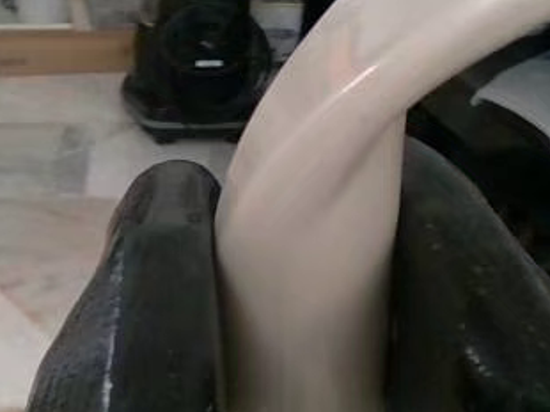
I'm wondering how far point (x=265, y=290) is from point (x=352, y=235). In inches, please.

0.4 in.

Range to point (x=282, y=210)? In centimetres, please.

6.5 cm.

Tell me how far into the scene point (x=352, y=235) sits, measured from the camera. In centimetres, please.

6.9 cm.

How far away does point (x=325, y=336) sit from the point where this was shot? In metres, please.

0.075 m.

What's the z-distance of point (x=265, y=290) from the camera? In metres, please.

0.071 m.

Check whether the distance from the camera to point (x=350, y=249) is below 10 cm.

Yep.

